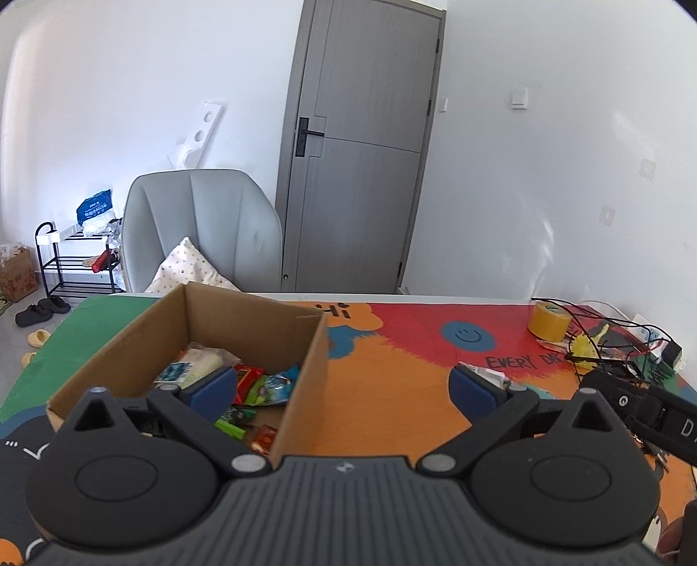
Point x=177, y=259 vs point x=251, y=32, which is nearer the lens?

Point x=177, y=259

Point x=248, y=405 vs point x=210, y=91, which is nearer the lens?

Point x=248, y=405

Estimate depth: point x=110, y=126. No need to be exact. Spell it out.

One hundred thirty-six centimetres

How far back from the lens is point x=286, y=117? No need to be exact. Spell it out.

One hundred fifty-nine centimetres

